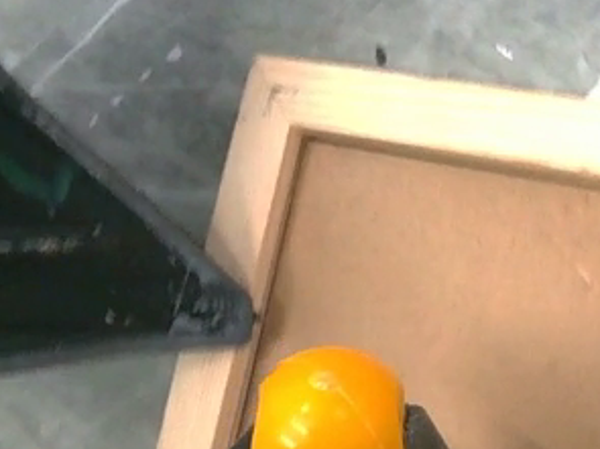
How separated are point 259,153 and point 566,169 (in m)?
0.069

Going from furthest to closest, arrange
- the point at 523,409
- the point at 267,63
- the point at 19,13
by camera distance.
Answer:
the point at 19,13 > the point at 267,63 > the point at 523,409

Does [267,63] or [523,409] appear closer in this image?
[523,409]

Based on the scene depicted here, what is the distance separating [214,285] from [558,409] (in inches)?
3.07

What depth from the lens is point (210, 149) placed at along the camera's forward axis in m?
0.234

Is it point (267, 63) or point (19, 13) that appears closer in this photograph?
point (267, 63)

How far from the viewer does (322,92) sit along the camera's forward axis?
0.655 ft

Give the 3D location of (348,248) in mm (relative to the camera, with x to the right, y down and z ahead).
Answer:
(12, 6, 201)

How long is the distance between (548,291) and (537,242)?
0.035 feet

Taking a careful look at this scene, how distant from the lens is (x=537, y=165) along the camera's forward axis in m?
0.179

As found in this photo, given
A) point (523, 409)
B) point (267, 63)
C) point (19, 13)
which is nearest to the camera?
point (523, 409)

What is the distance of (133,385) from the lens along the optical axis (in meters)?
0.231

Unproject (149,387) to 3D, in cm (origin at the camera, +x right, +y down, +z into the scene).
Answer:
(-3.8, 4.2, 22.9)

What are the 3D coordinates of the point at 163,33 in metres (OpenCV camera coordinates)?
(-0.035, -0.050, 0.246)

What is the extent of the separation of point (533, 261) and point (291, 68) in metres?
0.069

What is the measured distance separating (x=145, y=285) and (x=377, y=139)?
5.9cm

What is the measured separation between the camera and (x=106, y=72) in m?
0.251

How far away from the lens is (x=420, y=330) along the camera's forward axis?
0.630 feet

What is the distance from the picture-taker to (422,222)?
19.5 centimetres

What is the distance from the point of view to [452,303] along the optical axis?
0.190 meters

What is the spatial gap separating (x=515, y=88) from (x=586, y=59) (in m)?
0.017

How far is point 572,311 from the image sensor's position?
18.0 centimetres
